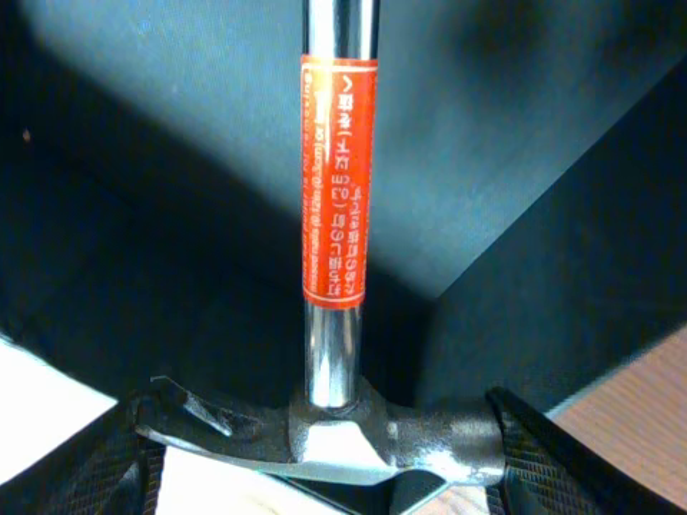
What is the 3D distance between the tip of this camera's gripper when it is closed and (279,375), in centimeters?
6.5

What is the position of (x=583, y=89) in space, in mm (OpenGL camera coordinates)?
(76, 53, -151)

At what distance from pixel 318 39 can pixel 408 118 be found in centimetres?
9.8

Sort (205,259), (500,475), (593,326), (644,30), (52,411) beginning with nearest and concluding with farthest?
1. (500,475)
2. (593,326)
3. (644,30)
4. (205,259)
5. (52,411)

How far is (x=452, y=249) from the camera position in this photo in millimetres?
181

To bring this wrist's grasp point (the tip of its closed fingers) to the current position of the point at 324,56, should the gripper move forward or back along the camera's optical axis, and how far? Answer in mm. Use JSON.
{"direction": "back", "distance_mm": 30}

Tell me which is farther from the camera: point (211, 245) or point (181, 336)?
point (211, 245)

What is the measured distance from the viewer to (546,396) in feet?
0.38

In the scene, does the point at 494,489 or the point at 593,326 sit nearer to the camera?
the point at 494,489

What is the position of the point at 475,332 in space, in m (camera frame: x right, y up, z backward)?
(0.044, -0.025, -0.157)

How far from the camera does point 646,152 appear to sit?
0.440 ft

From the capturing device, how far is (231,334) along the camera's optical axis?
0.16m

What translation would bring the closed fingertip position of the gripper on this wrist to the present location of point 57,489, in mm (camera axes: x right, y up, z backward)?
(-30, 5, 38)

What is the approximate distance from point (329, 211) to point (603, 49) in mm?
124

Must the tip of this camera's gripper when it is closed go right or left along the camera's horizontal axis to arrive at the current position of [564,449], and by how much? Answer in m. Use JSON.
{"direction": "right", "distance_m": 0.037}

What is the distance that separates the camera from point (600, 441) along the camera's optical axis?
0.23m

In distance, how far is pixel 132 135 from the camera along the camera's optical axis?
16.3 cm

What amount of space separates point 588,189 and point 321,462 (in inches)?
4.60

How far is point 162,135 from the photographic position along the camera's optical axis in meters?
0.16

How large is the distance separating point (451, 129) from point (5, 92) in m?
0.16

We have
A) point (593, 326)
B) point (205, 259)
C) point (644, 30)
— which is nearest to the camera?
point (593, 326)

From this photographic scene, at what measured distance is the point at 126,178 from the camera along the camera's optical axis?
171mm

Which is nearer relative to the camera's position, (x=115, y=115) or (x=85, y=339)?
(x=85, y=339)

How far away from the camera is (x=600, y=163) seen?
14.9 cm

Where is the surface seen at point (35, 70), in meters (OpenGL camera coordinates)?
(-0.106, 0.064, -0.152)

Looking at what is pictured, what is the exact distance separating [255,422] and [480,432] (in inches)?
1.67

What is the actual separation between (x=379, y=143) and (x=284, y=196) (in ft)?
0.13
